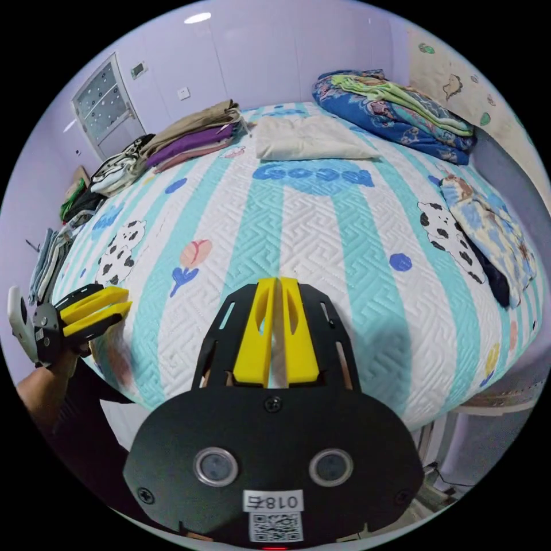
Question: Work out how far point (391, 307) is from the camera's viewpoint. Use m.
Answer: 0.145

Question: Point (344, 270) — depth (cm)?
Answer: 17.1

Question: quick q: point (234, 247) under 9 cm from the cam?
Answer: nope

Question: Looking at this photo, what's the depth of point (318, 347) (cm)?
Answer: 7.0

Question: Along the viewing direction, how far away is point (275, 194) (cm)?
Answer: 24.6

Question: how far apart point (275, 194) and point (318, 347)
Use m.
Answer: 0.249

